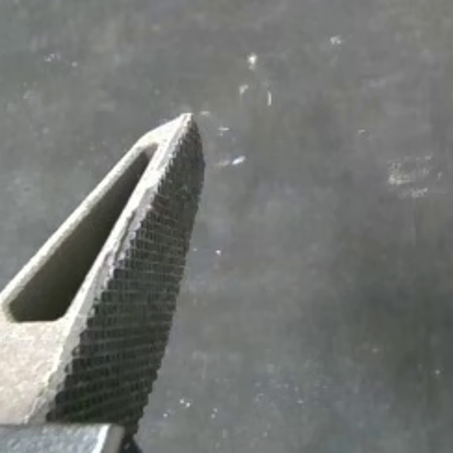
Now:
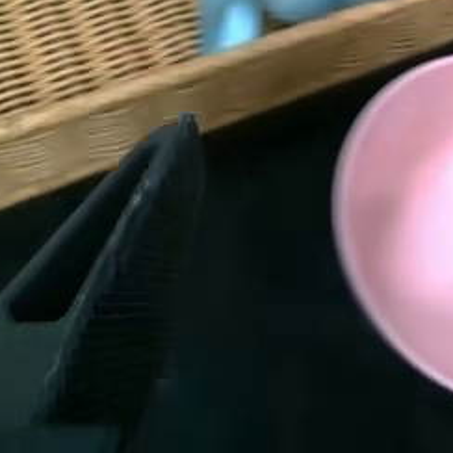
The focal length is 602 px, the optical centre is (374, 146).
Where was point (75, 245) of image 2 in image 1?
on the gripper
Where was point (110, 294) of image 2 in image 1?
on the gripper
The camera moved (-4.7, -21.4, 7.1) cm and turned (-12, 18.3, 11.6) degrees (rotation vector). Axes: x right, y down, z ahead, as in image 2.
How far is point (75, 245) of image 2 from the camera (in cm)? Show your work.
Same point in image 1: it moves with the camera, so can't triangulate
Estimated depth: about 8.4 cm
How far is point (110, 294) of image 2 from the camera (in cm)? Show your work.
Same point in image 1: it moves with the camera, so can't triangulate
Estimated depth: about 8.0 cm
